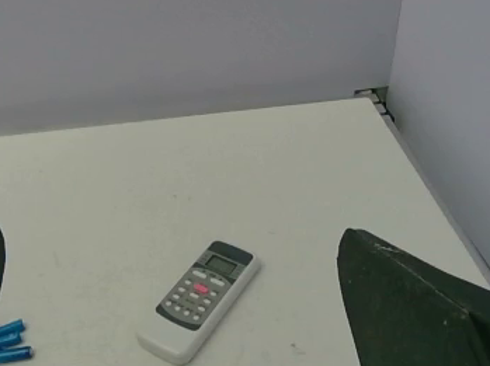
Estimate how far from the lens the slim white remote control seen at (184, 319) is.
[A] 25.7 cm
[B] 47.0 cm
[B]
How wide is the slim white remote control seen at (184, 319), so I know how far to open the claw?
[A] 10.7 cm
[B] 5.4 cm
[B]
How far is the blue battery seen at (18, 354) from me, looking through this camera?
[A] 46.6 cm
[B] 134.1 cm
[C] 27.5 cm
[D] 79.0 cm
[A]
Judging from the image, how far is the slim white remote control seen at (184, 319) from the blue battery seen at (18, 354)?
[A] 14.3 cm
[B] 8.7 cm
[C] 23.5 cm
[A]
